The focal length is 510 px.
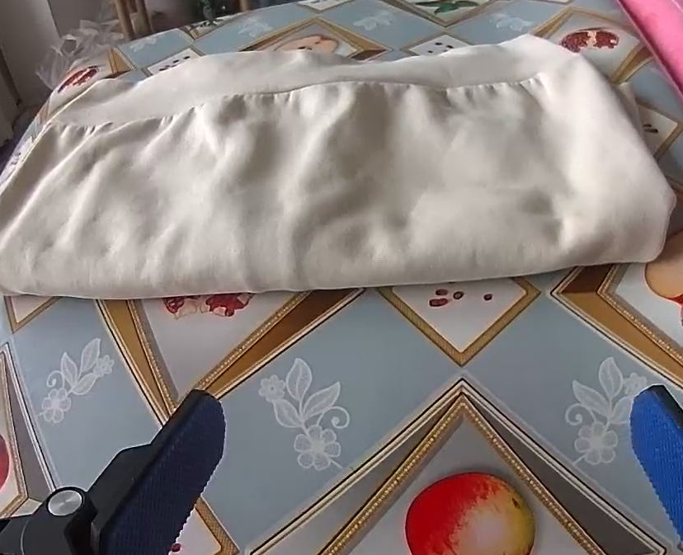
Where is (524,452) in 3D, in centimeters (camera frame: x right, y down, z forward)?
(8.2, 8.2, 21.8)

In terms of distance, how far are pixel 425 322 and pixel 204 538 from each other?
0.158 m

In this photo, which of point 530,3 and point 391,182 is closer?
point 391,182

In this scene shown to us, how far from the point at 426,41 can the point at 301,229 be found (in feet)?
1.017

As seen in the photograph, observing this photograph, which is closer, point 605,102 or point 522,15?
point 605,102

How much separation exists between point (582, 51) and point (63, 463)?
535mm

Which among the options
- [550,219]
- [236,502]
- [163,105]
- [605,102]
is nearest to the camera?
[236,502]

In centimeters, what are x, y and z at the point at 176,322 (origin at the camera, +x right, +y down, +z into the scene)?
(-9.8, 2.7, 29.2)

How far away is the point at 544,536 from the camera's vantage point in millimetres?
191

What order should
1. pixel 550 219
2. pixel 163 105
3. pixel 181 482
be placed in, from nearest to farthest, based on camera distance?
pixel 181 482
pixel 550 219
pixel 163 105

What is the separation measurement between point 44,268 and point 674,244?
41.8cm

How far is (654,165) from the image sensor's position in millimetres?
284

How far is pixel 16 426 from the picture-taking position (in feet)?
0.838

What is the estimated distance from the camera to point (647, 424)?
94 millimetres

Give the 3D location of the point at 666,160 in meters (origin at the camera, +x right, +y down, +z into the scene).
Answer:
(0.236, -0.087, 0.316)

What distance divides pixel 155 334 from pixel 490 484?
0.200m

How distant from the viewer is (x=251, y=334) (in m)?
0.280

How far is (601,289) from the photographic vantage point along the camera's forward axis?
0.266 metres

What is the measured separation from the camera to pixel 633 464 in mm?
202

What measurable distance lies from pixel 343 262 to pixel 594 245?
0.141 meters

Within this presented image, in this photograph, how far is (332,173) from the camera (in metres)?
0.333

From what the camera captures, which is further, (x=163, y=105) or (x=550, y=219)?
(x=163, y=105)

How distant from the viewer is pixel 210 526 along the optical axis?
0.695 feet
